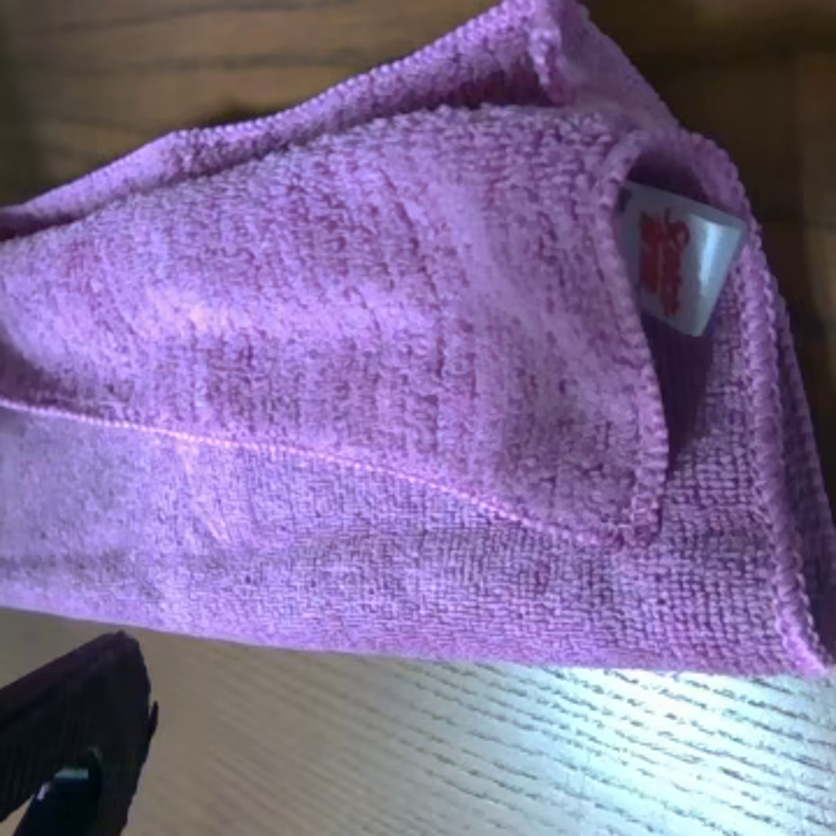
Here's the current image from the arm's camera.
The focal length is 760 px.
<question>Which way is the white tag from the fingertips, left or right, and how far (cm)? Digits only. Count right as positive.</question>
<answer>+2.5</answer>
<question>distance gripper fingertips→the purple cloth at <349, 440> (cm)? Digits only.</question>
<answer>6.8</answer>
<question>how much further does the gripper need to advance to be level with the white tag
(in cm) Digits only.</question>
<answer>3.3</answer>
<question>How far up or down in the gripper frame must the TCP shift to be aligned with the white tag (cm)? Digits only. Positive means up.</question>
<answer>+5.0</answer>
